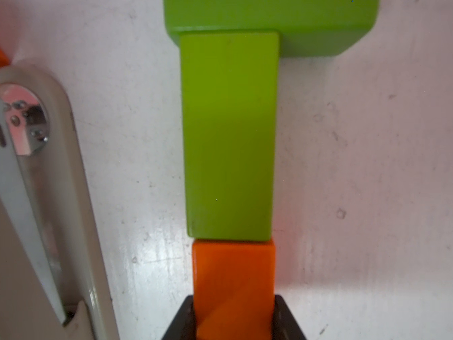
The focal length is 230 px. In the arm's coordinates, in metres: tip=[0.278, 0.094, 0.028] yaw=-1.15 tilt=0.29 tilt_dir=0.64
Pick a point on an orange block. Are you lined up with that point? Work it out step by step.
Orange block: at (234, 268)
Where the gripper would land: (239, 307)
Gap right in the picture ≈ -0.001 m
Gap up in the picture ≈ 0.024 m
Picture right, in the arm's axes = (cos(yaw), sin(yaw)) = (cos(-1.15), sin(-1.15)) = (0.408, -0.913)
Picture up, in the arm's axes = (-sin(yaw), cos(yaw)) = (0.913, 0.408)
Move = gap right × picture right + gap up × picture up = -0.001 × (0.408, -0.913) + 0.024 × (0.913, 0.408) = (0.022, 0.011) m
Target = tip + move = (0.278, 0.094) + (0.022, 0.011) = (0.300, 0.105) m
Distance to move = √(0.022² + 0.011²) = 0.025 m
Lined up (within 0.02 m)? 0.025 ≥ 0.02, so no
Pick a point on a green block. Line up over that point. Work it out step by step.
Green block: at (228, 135)
Where the gripper would land: (239, 307)
Gap right in the picture ≈ -0.004 m
Gap up in the picture ≈ 0.067 m
Picture right, in the arm's axes = (cos(yaw), sin(yaw)) = (cos(-1.15), sin(-1.15)) = (0.408, -0.913)
Picture up, in the arm's axes = (-sin(yaw), cos(yaw)) = (0.913, 0.408)
Move = gap right × picture right + gap up × picture up = -0.004 × (0.408, -0.913) + 0.067 × (0.913, 0.408) = (0.060, 0.031) m
Target = tip + move = (0.278, 0.094) + (0.060, 0.031) = (0.338, 0.125) m
Distance to move = √(0.060² + 0.031²) = 0.068 m
Already lined up (within 0.02 m)? 0.068 ≥ 0.02, so no
